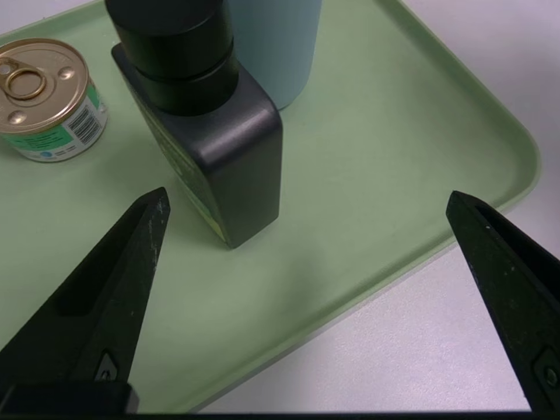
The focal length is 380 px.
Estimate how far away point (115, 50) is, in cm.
13.0
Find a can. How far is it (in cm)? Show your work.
Position in the image: (31, 98)
Edges: (6, 43), (59, 160)
Span in the image = √((59 − 6)² + (160 − 43)²) = 128 px
Physical span ≈ 7.3 cm
Depth = focal length × physical span ÷ span in the image = 380 × 7.3 ÷ 128 = 21.7 cm
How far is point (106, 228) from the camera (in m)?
0.215
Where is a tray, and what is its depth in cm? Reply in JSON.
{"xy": [402, 135], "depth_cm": 24.3}
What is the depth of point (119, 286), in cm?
8.4
